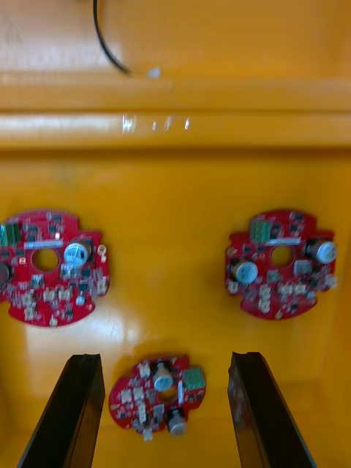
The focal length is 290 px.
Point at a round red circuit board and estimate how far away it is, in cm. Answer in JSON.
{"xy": [138, 400], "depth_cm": 25.6}
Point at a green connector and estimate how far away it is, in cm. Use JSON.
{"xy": [193, 377], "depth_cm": 25.3}
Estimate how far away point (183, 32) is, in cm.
17.7
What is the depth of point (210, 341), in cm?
25.7
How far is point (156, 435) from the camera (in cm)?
28.1
